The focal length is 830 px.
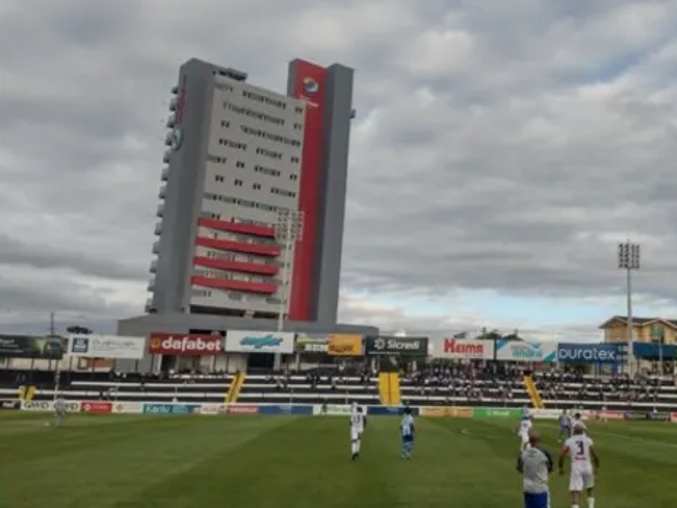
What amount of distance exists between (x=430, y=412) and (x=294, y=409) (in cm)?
1120

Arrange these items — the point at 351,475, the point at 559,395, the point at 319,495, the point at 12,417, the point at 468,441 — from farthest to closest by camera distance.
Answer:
1. the point at 559,395
2. the point at 12,417
3. the point at 468,441
4. the point at 351,475
5. the point at 319,495

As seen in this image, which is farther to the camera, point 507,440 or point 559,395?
point 559,395

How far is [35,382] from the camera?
8463 centimetres

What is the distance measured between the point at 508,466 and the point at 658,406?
50692 millimetres

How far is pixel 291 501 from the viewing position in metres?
19.7

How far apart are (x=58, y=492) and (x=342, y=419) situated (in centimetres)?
3957

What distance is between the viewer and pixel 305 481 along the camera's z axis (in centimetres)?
2371

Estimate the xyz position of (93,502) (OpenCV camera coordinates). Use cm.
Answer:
(-524, 547, 1982)

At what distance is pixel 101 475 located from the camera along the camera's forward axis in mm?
25399

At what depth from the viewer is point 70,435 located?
42.2 meters

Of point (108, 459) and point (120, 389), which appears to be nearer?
point (108, 459)

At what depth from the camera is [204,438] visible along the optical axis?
39752 millimetres

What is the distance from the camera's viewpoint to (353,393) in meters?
78.8

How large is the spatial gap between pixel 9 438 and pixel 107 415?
25661 millimetres

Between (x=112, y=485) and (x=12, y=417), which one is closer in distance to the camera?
(x=112, y=485)

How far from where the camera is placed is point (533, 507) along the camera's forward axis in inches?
520

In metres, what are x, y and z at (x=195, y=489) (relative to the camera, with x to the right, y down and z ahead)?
(-3.42, 5.86, 21.95)

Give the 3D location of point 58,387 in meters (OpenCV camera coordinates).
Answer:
(-23.67, 11.57, 78.33)

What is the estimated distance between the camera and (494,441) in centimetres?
3911

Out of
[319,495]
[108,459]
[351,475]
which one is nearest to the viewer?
[319,495]

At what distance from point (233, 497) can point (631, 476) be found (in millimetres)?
11694

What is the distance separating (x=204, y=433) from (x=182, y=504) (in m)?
25.1
